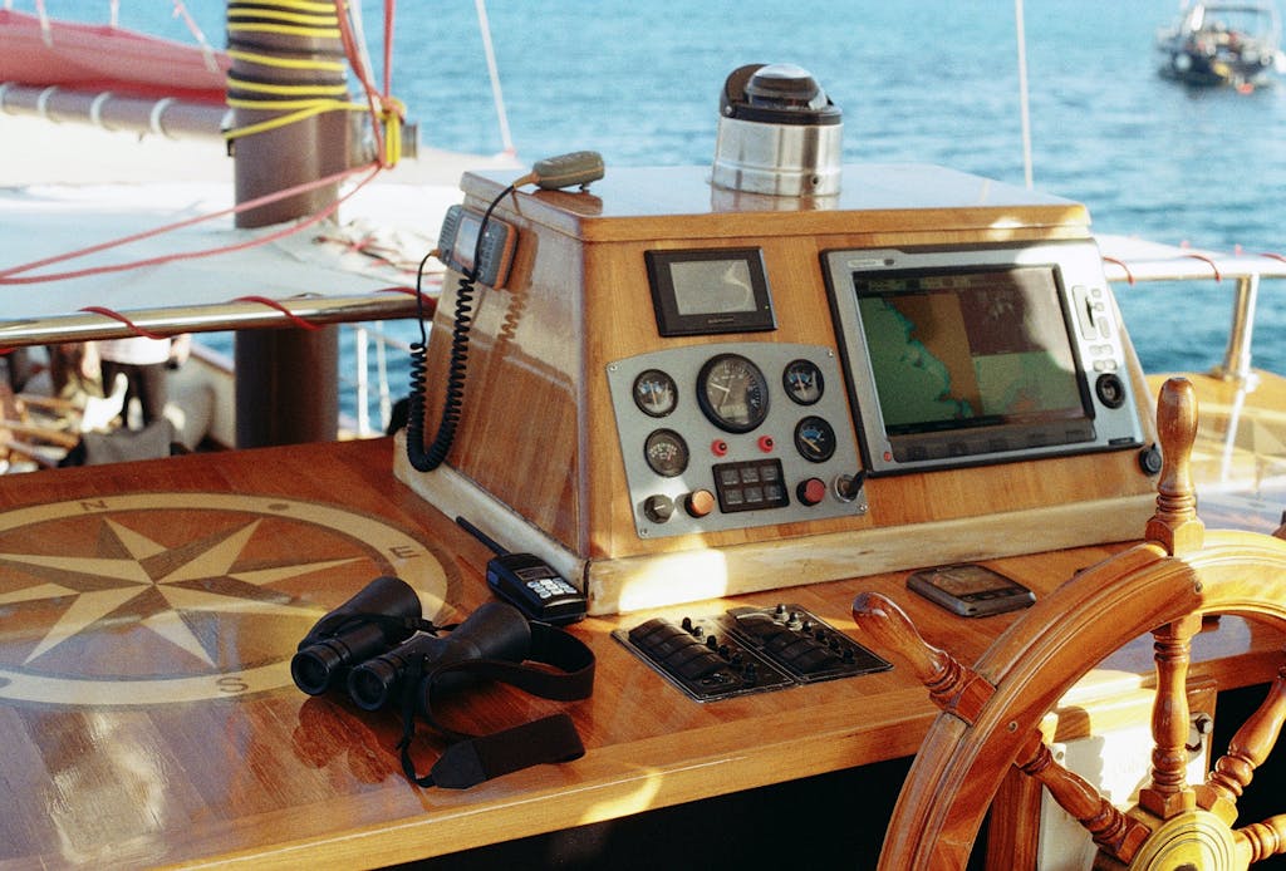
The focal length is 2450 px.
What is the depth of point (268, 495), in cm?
268.9
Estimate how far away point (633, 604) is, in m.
2.396
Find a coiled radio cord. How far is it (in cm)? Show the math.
Pixel: (456, 360)
Opposite edges: (417, 471), (510, 185)
Apparent span = √((510 - 417)² + (471 - 185)²) = 301 px
Actual span ≈ 32.4 cm
Distance from the camera = focal length × actual span / apparent span = 2450 × 32.4 / 301 = 263.7 cm
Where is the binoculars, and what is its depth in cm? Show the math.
Pixel: (398, 645)
Opposite edges: (290, 660), (530, 630)
Apparent span = √((530 - 290)² + (660 - 630)²) = 242 px
Actual span ≈ 21.7 cm
Distance from the camera = focal length × actual span / apparent span = 2450 × 21.7 / 242 = 219.7 cm
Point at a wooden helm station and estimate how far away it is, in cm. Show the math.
Pixel: (775, 390)
Opposite edges: (431, 390), (1140, 375)
Apparent span = √((1140 - 431)² + (390 - 375)²) = 709 px
Actual span ≈ 73.1 cm
Distance from the camera = focal length × actual span / apparent span = 2450 × 73.1 / 709 = 252.6 cm
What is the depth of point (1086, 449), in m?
2.612
